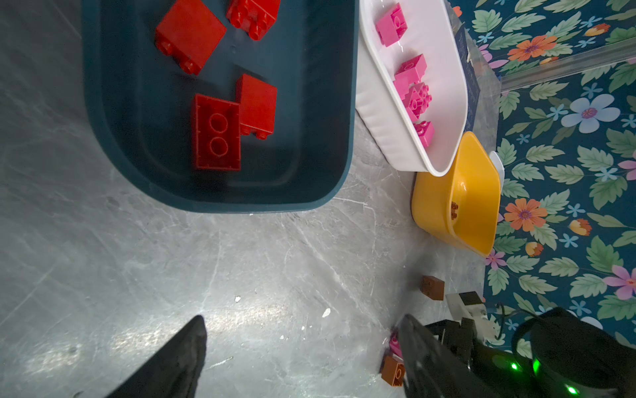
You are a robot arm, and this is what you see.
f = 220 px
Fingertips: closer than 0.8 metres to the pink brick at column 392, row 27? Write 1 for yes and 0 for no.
1
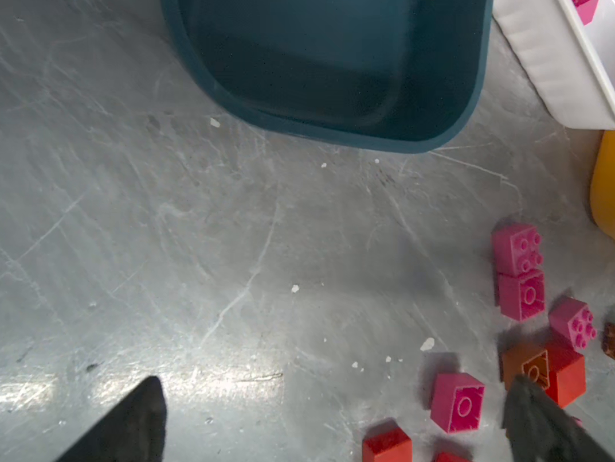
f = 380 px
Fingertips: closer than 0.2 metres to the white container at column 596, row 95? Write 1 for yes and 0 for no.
0
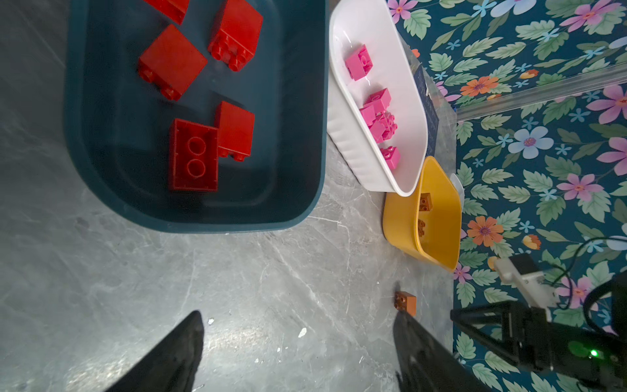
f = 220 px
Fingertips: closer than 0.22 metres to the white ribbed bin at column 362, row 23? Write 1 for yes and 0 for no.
0
